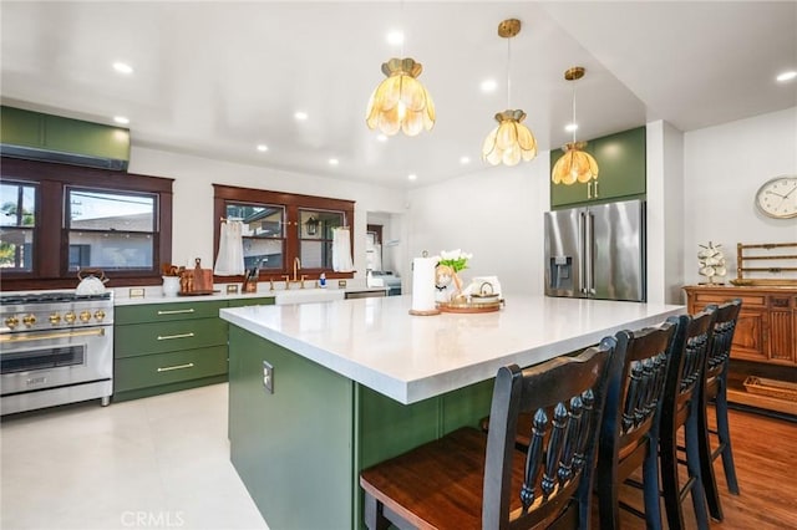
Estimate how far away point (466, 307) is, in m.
2.03
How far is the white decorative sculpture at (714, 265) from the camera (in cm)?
329.3
